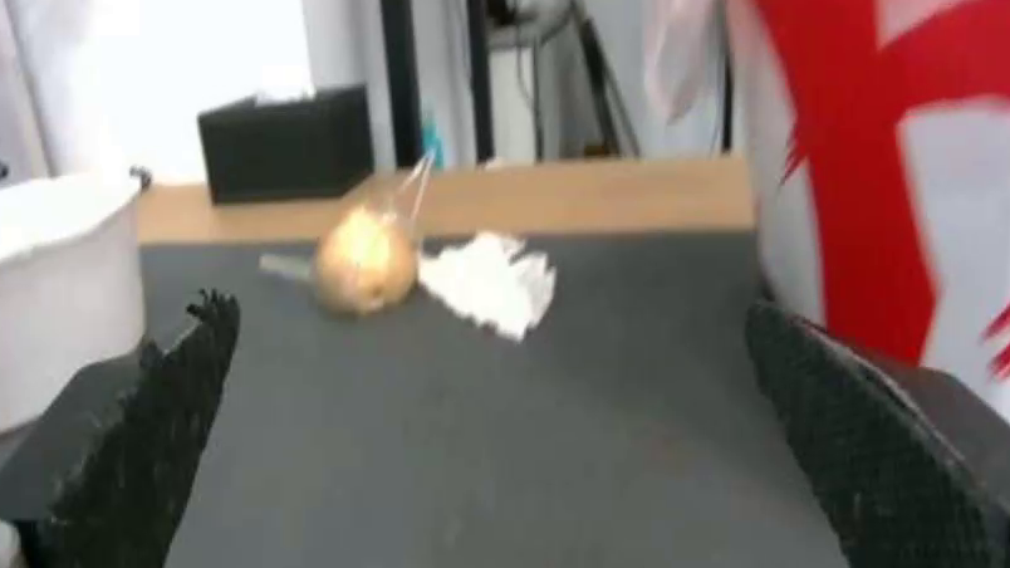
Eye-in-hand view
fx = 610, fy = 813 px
How long is the black box, as best you can tell?
Options: 0.399 m | 0.222 m | 0.124 m | 0.716 m
=> 0.222 m
Work out how far the black box is from the camera's viewpoint.
Options: 3.257 m | 1.601 m | 0.387 m | 0.787 m
=> 0.787 m
Estimate how far from the lens the white napkin is.
Options: 0.806 m | 0.480 m
=> 0.480 m
